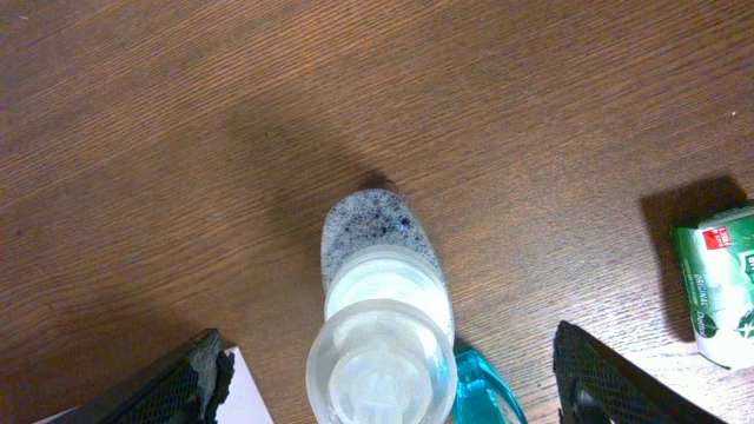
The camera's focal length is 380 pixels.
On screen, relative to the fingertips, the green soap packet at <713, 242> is higher.
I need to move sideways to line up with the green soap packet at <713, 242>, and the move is 7 inches to the right.
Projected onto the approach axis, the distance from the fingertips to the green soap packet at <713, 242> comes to 4 inches.
